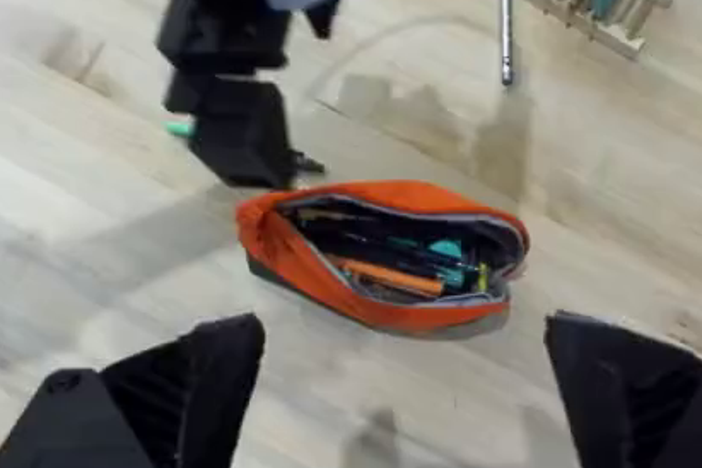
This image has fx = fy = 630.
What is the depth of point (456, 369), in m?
0.52
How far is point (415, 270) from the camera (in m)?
0.51
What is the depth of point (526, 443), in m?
0.51
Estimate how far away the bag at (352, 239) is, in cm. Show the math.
Physical size ≈ 22.1 cm
Endpoints: (242, 203), (510, 292)
Size in pixels = √((510 − 242)² + (292 − 203)²) = 282 px
Depth = focal length × physical size ÷ size in pixels = 630 × 22.1 ÷ 282 = 49.4 cm
